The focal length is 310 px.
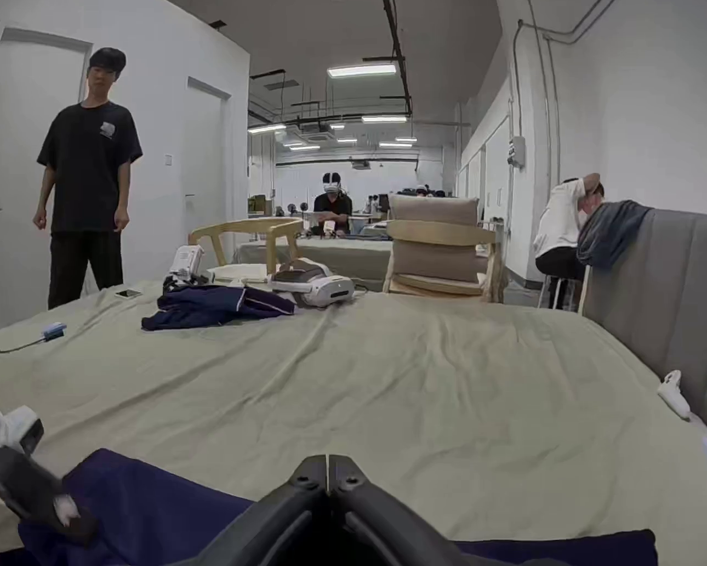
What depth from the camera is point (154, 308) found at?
0.856 metres

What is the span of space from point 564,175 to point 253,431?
390.5 cm

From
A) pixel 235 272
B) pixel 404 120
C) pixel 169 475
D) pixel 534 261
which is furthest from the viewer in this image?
pixel 404 120

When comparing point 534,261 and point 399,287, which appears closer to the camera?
point 399,287

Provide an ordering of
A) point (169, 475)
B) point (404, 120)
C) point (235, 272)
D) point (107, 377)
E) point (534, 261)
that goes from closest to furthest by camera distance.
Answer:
point (169, 475) < point (107, 377) < point (235, 272) < point (534, 261) < point (404, 120)

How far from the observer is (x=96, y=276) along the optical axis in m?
1.180

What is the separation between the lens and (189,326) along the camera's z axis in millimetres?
687

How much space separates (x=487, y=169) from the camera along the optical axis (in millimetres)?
5503

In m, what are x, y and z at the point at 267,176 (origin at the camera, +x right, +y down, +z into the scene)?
(-2.279, -2.942, 8.047)

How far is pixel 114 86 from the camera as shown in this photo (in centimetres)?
166.8

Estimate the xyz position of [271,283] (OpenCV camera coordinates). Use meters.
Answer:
(-0.262, 0.000, 0.978)

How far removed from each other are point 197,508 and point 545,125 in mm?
4164

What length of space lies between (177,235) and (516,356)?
2.985m

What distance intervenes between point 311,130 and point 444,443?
338.44 inches

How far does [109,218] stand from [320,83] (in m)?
8.938

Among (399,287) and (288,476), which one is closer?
(288,476)

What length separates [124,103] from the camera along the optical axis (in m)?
1.813

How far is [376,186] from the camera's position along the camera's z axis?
7772 millimetres

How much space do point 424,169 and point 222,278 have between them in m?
7.185

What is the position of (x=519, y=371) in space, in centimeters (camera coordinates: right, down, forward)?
(31.9, 15.7, 52.5)

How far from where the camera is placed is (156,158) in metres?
2.296

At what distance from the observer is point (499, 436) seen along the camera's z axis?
0.351 metres

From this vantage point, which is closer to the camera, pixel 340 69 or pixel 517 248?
pixel 517 248
